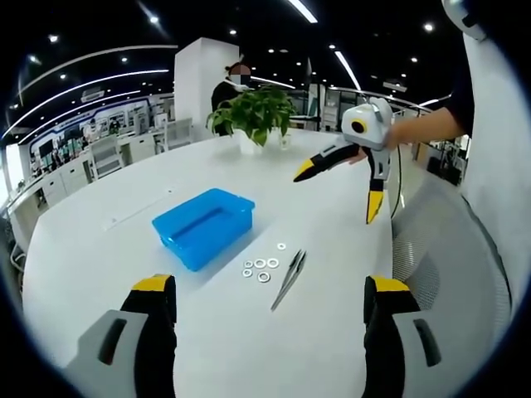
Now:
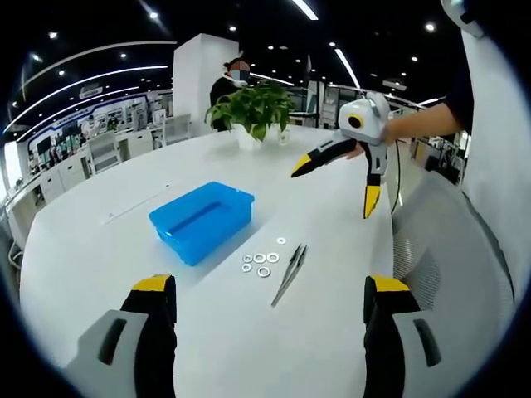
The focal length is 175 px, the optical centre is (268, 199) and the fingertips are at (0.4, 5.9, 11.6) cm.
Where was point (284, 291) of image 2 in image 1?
[283, 295]
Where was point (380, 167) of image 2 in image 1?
[383, 173]
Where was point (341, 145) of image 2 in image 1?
[344, 150]
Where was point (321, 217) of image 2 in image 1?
[322, 223]
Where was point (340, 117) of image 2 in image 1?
[343, 122]
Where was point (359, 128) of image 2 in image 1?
[362, 133]
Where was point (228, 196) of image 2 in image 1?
[229, 202]
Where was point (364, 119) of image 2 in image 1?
[367, 124]
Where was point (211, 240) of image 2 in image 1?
[213, 246]
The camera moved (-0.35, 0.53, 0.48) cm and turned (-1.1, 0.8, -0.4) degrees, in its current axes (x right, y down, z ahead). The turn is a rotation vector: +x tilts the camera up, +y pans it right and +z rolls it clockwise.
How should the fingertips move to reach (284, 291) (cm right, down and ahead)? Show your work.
In image 1: (283, 295)
Lens distortion: too large to triangulate
Depth ≈ 21.3 cm
Right of the camera ≈ 2.1 cm
Down from the camera ≈ 12.5 cm
From the fingertips = (right, down, depth) − fingertips = (2.1, 12.5, 21.3) − (0.4, 5.9, 11.6) = (1.7, 6.6, 9.7) cm
Between the fingers? no
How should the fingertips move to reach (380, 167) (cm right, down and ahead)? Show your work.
In image 1: (383, 173)
Lens distortion: too large to triangulate
Depth ≈ 24.2 cm
Right of the camera ≈ 18.3 cm
Down from the camera ≈ -5.2 cm
From the fingertips = (right, down, depth) − fingertips = (18.3, -5.2, 24.2) − (0.4, 5.9, 11.6) = (17.9, -11.1, 12.6) cm
Between the fingers? no
